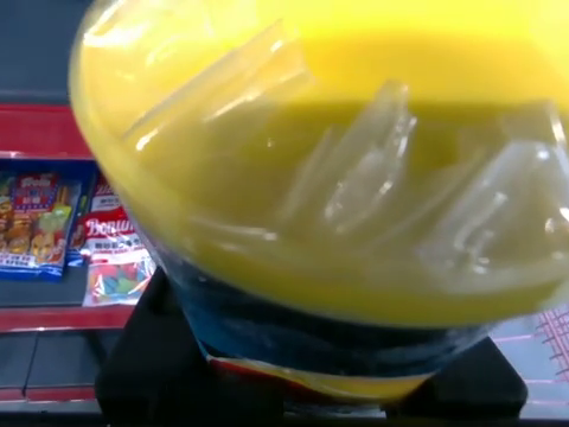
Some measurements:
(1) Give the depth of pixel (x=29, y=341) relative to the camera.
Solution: 90.1 cm.
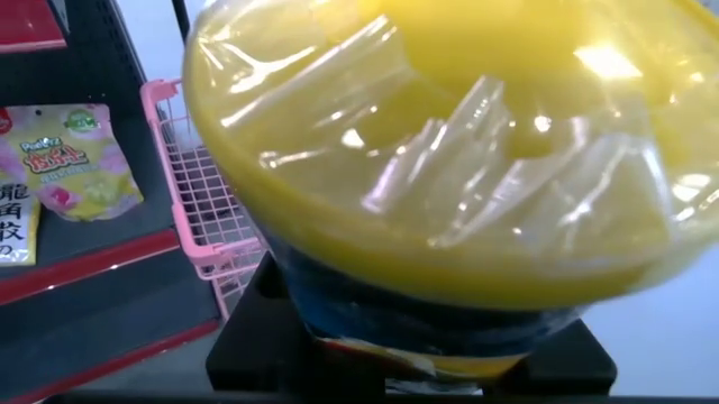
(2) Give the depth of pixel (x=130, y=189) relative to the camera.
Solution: 63.2 cm.
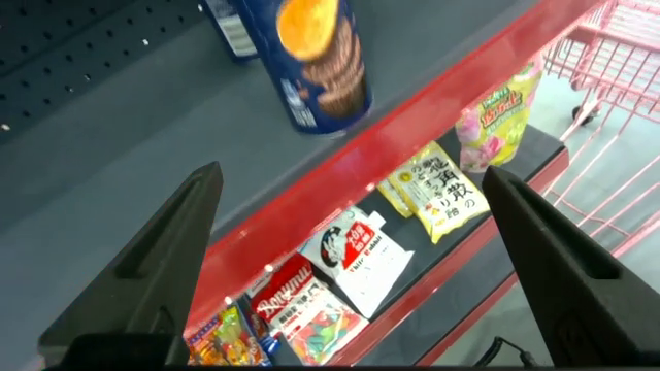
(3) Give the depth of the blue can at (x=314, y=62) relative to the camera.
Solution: 19.3 cm.
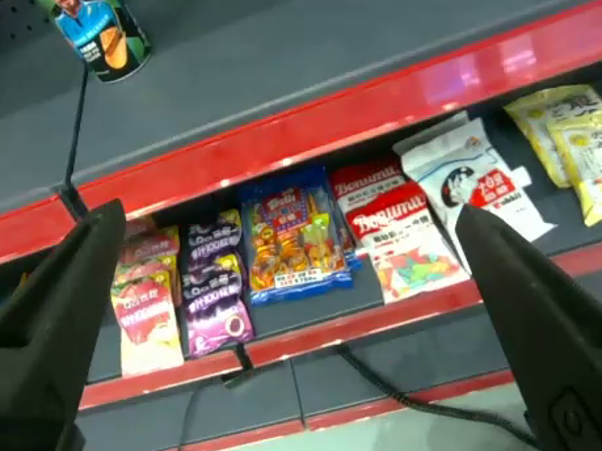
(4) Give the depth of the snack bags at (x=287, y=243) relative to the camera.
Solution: 71.4 cm.
